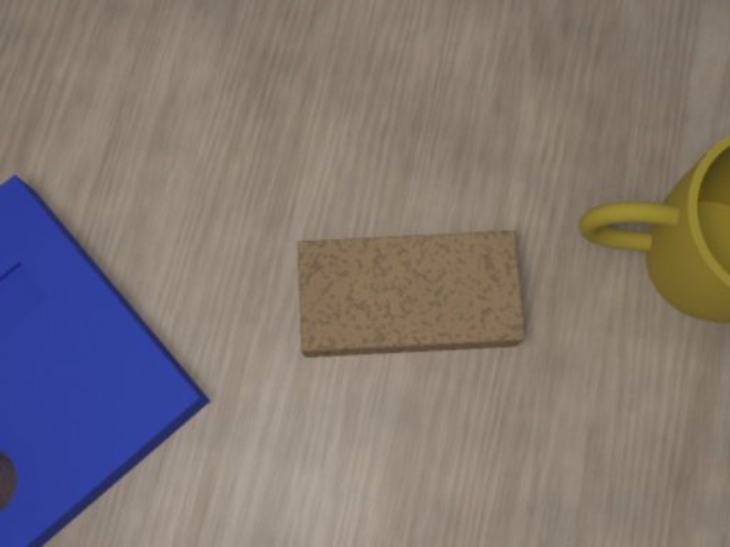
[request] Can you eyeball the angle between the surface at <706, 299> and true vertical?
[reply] 3 deg
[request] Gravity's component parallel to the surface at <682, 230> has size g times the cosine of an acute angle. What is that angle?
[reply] 0 deg
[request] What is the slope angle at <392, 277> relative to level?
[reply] 0 deg
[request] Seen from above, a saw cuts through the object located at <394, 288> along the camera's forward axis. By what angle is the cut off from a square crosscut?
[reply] 3 deg
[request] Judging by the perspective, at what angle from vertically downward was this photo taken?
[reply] 13 deg
